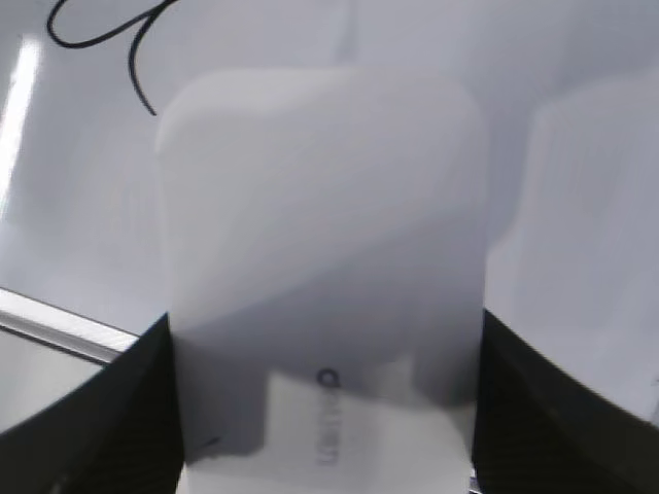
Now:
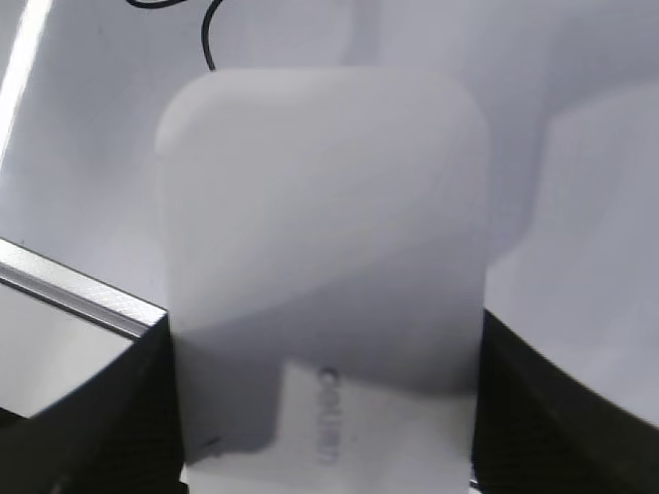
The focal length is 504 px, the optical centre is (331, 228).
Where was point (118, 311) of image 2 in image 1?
[90, 339]
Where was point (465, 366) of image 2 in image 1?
on the gripper
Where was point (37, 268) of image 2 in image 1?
[8, 302]
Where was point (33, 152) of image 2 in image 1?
out of view
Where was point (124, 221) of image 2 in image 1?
[87, 251]
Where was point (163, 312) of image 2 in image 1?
[132, 337]
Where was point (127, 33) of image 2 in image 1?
[77, 71]
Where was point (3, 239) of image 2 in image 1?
out of view
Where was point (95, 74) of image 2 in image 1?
[50, 112]
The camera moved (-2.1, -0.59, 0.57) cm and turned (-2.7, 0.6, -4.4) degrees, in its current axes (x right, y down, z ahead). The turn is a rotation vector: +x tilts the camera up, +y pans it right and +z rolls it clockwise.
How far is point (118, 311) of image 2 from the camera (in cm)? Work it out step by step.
In image 1: (90, 339)
Lens distortion: small
Without the rotation = (90, 339) rotated by (2.7, -0.6, 4.4) degrees = (79, 296)
Parallax in x = 79 - 118 = -39 px
Pixels from centre = 79 - 331 = -252 px
Depth = (focal length * move right - pixels from centre * move ahead) / parallax = (504 * (-2.1) - (-252) * 0.57) / (-39) = (-1058.4 - (-143.64)) / (-39) = -914.76 / (-39) = 23.5 cm
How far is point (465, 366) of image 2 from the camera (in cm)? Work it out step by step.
In image 1: it moves with the camera, so can't triangulate
Depth by eye ≈ 10.1 cm
